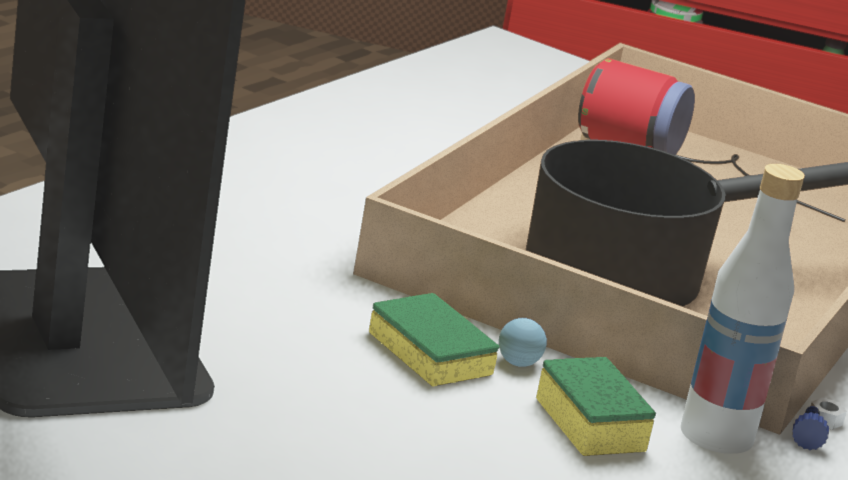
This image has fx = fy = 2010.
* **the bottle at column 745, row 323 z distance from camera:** 154 cm.
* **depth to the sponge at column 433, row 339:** 162 cm.
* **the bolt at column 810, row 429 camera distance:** 160 cm.
